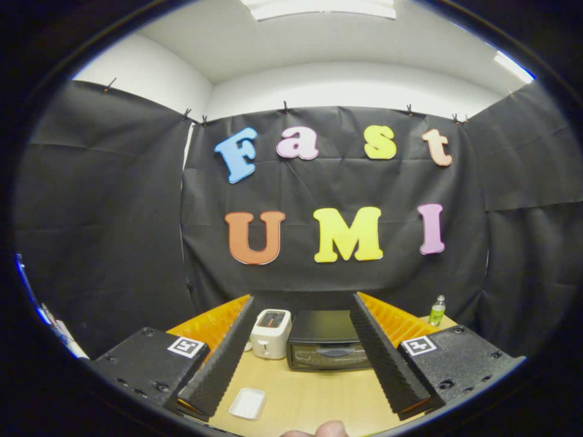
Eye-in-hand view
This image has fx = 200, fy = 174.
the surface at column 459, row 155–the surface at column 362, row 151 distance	670 mm
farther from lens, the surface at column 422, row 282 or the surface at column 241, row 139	the surface at column 241, row 139
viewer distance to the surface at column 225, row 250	974 mm
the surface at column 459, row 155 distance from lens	811 mm
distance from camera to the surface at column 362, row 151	985 mm
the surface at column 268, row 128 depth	1065 mm
